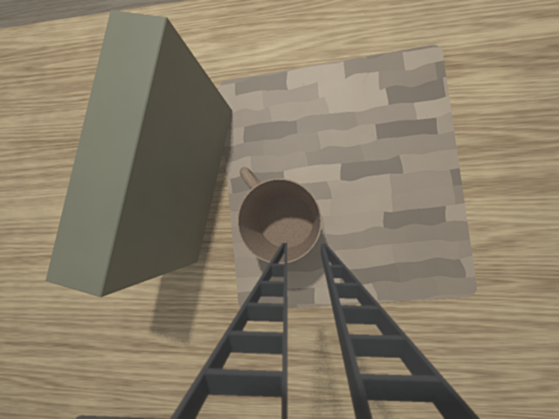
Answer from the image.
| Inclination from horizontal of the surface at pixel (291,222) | 0 deg |
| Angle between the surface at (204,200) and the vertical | 0 deg |
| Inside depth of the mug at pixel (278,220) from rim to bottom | 2.8 inches |
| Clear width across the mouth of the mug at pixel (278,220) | 3.0 inches |
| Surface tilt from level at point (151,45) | 0 deg |
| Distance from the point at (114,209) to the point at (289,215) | 7.1 inches |
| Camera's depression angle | 83 deg |
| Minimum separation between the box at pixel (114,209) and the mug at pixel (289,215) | 1.7 inches |
